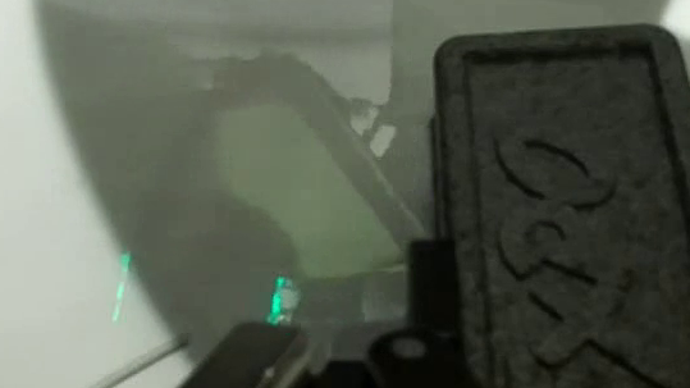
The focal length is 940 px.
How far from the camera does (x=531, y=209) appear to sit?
0.160 meters

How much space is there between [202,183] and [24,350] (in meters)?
0.057

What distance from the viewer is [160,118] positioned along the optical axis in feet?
0.837

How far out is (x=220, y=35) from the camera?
267 mm

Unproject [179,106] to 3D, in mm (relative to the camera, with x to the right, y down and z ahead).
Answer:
(-44, -23, 257)

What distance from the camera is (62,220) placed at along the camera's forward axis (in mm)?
243

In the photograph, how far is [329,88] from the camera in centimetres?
25.5

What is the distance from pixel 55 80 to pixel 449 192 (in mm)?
143

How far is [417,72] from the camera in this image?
0.254 meters

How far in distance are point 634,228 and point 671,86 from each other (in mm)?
32

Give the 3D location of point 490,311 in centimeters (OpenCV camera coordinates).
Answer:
(2.4, 1.9, 15.0)

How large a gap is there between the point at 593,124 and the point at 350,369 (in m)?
0.071

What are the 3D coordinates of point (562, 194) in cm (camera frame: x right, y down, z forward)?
(3.8, 0.0, 16.1)

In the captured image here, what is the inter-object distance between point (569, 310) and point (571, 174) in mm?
27

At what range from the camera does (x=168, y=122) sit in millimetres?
254

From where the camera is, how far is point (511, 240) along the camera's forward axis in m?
0.157

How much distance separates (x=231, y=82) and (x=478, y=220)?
11.8 cm

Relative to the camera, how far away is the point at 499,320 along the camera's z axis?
5.86 inches
